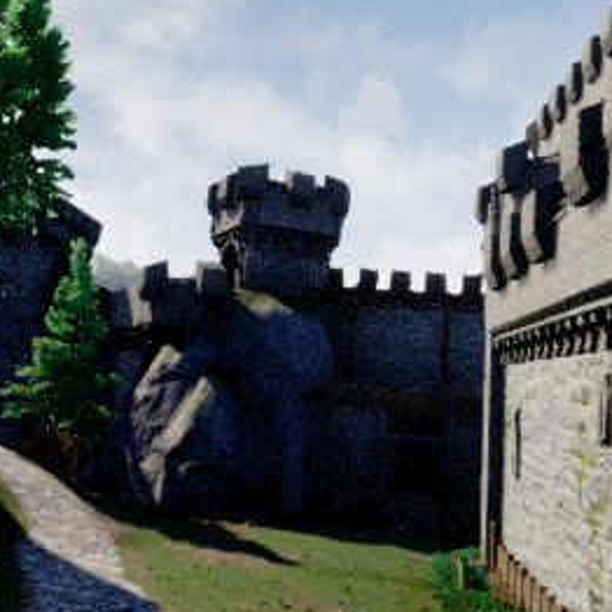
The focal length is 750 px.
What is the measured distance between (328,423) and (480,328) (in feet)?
39.5

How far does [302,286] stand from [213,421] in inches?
434

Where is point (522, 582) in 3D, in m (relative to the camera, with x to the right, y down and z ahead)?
(6.17, 7.98, 23.14)

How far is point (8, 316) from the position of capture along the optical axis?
48.6 meters

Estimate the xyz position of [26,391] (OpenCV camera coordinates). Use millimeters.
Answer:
(-13549, 4029, 35365)

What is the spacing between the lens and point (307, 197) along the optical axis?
41322 mm

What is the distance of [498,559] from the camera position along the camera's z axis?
26866mm

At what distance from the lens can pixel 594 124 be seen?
16138 millimetres

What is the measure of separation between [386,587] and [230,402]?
13005mm

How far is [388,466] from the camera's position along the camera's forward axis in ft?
118

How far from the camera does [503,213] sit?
37.7m

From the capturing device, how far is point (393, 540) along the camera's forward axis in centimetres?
3048

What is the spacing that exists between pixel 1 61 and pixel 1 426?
3158 cm

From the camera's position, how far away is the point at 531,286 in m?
22.2

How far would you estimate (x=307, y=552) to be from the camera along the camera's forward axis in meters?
26.9

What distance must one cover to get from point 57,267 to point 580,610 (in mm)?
46174

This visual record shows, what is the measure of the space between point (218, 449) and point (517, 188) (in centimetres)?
1826

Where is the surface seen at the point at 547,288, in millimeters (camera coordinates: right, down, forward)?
(6283, -540, 20377)
